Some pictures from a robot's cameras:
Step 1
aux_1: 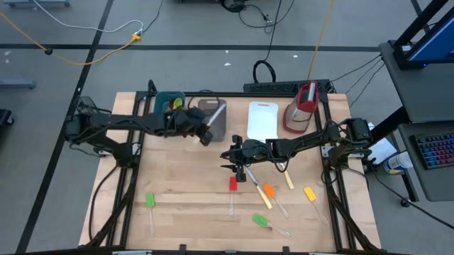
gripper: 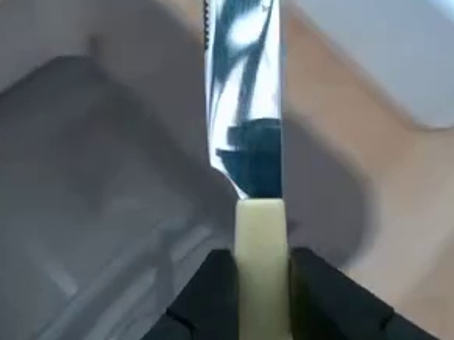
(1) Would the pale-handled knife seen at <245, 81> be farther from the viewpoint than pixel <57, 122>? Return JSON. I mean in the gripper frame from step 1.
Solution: {"result": false}
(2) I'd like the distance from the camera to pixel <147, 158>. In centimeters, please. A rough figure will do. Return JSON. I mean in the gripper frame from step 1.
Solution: {"result_cm": 27}
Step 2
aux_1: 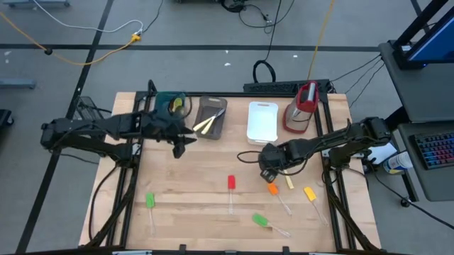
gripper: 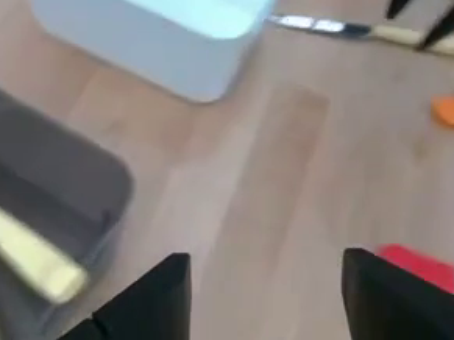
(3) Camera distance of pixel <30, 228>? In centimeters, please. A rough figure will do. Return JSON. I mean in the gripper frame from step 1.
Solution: {"result_cm": 24}
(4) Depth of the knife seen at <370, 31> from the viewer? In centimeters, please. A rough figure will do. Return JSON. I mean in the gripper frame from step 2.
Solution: {"result_cm": 50}
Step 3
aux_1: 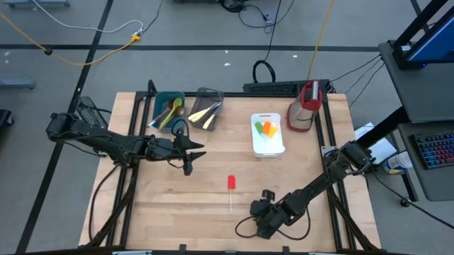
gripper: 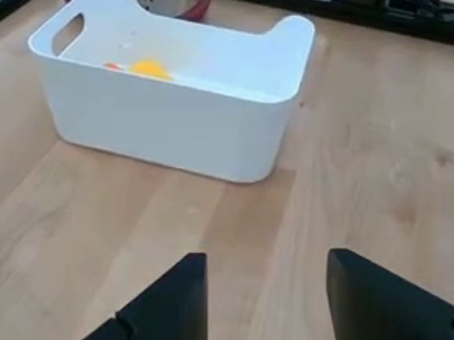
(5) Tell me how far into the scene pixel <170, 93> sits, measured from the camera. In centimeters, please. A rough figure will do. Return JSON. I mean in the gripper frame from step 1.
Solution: {"result_cm": 29}
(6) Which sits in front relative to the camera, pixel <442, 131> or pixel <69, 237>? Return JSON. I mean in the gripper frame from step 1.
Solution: {"result": "pixel <69, 237>"}
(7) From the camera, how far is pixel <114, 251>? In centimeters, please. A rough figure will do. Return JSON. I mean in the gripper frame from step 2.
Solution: {"result_cm": 34}
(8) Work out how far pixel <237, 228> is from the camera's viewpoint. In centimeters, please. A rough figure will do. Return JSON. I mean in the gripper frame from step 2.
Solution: {"result_cm": 36}
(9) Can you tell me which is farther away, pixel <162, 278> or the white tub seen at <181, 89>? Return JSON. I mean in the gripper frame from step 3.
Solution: {"result": "white tub seen at <181, 89>"}
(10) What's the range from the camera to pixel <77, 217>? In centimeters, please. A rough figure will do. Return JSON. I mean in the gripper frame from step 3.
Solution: {"result_cm": 35}
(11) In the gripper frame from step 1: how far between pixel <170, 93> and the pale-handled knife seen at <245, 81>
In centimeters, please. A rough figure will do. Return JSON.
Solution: {"result_cm": 18}
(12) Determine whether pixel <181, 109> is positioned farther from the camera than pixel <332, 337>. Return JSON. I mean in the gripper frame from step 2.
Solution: {"result": true}
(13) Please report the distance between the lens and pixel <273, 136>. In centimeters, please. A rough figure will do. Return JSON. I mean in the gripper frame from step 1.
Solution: {"result_cm": 10}
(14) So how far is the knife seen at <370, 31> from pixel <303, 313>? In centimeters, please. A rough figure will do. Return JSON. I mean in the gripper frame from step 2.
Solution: {"result_cm": 29}
